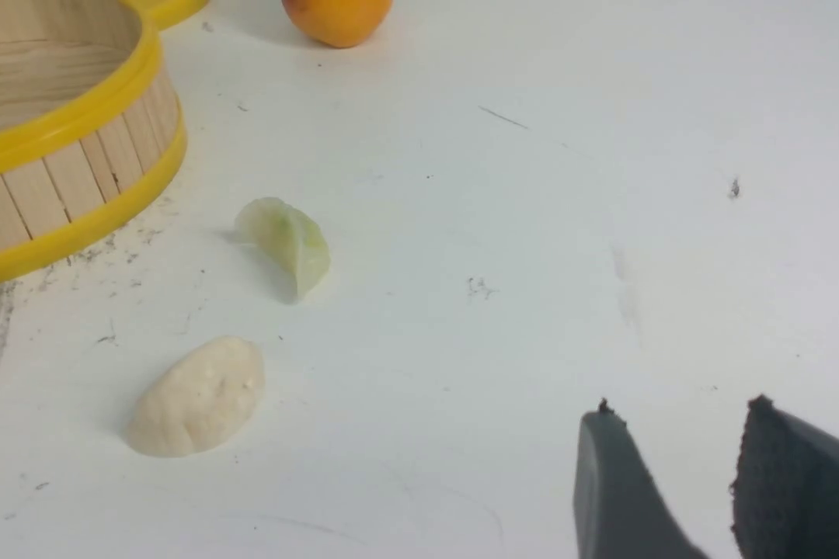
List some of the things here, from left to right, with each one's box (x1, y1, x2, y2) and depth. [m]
1. beige potato: [126, 337, 265, 457]; 0.255 m
2. pale green cabbage piece: [235, 197, 331, 300]; 0.323 m

